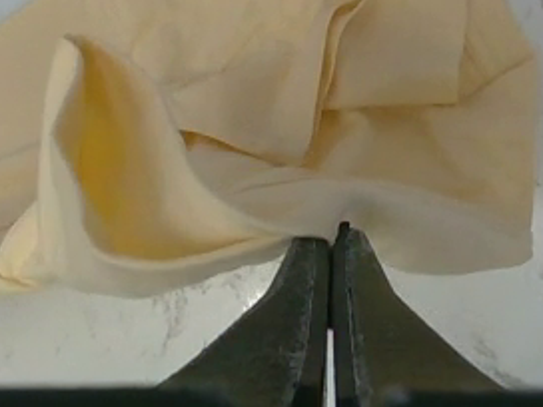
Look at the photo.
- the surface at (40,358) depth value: 54.1 centimeters
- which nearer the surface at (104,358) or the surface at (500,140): The surface at (500,140)
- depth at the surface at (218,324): 50.1 centimeters
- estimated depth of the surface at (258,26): 48.8 centimeters
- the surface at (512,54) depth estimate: 43.8 centimeters
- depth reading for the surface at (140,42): 51.4 centimeters
